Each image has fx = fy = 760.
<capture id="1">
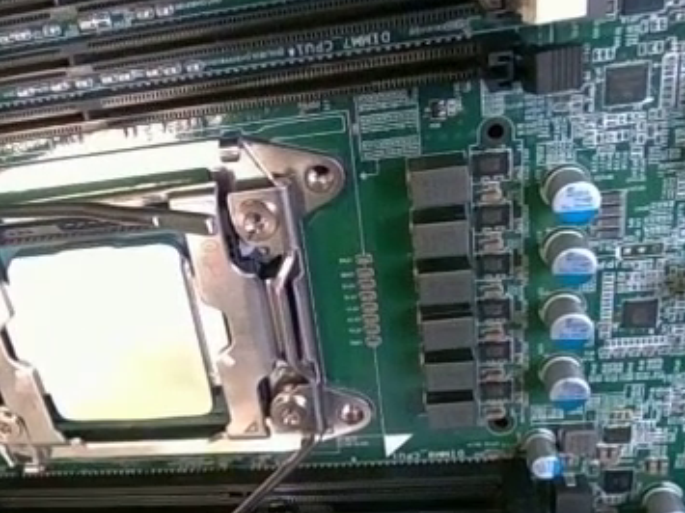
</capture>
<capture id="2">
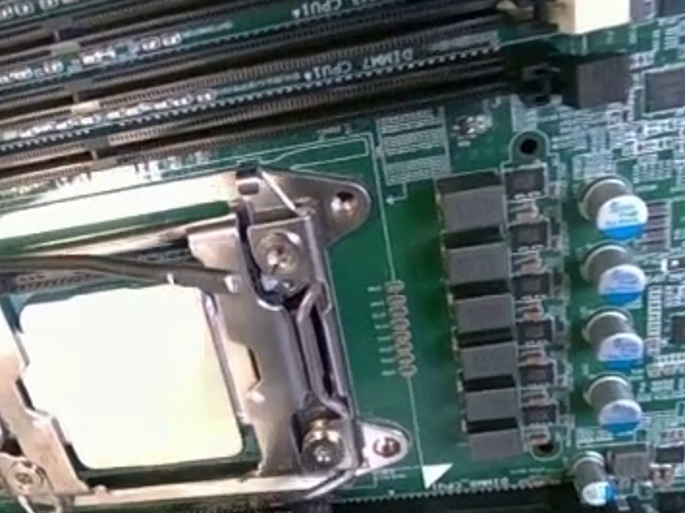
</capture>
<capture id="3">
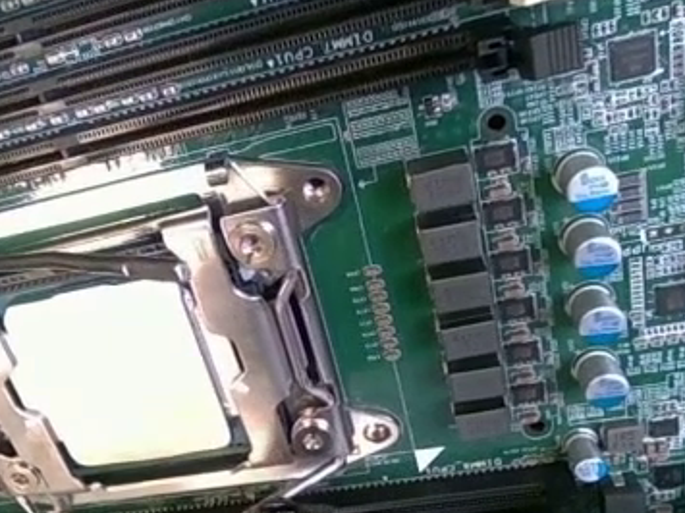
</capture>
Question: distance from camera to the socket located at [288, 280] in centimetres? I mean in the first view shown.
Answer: 15.2

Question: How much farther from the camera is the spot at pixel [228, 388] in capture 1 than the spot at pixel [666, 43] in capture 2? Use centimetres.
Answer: 3.3

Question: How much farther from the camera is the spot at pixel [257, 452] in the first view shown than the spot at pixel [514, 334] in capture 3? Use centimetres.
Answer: 2.7

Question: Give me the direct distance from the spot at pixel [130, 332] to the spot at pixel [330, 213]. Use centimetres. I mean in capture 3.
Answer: 4.5

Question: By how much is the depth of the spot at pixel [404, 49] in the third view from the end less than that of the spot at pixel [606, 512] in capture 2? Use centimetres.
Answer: 3.4

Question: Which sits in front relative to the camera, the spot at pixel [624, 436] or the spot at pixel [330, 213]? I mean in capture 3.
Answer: spot at pixel [330, 213]

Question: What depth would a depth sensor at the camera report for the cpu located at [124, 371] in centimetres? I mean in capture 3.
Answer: 14.9

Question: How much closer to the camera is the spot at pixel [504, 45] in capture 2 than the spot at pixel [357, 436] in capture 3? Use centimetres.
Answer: 3.7

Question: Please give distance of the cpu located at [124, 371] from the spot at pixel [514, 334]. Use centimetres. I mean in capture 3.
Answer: 7.7

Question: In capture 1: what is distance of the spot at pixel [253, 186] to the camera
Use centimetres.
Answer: 14.6

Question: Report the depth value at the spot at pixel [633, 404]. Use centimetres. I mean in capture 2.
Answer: 14.9

